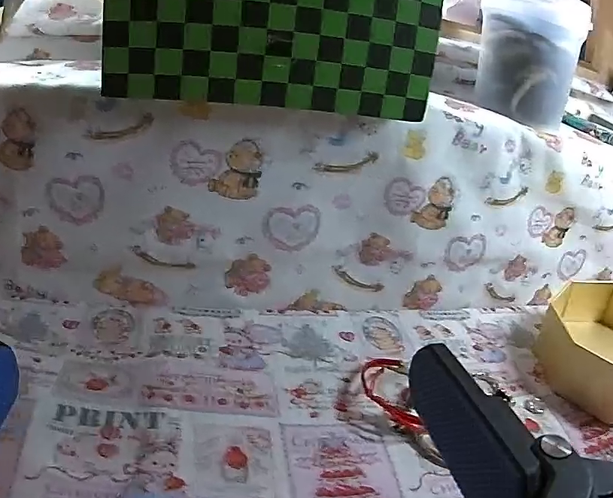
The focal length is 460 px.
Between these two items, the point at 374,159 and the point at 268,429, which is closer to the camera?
the point at 268,429

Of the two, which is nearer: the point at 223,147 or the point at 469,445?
the point at 469,445

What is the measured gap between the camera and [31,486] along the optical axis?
0.498 feet

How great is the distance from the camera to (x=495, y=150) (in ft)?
0.953

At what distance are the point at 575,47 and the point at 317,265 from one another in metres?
0.256

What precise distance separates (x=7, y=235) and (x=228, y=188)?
142 mm

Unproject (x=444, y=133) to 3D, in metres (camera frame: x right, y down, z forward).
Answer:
(0.089, -0.070, 0.277)

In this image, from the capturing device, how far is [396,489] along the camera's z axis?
0.198 meters

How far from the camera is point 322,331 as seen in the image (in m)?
0.297

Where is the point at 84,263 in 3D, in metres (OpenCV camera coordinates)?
(-0.137, 0.011, 0.263)

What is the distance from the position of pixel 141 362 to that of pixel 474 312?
0.810ft

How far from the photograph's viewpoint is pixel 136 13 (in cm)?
18.3

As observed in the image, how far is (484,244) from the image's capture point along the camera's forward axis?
326 mm

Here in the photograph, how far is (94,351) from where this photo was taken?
0.238 meters

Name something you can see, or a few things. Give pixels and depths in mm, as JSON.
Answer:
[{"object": "bench", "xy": [182, 468], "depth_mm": 183}, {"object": "green checked box", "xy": [273, 10], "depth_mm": 197}]

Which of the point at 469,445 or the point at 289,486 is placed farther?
the point at 289,486

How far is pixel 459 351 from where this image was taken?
299mm

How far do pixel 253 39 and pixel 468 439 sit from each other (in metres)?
0.190
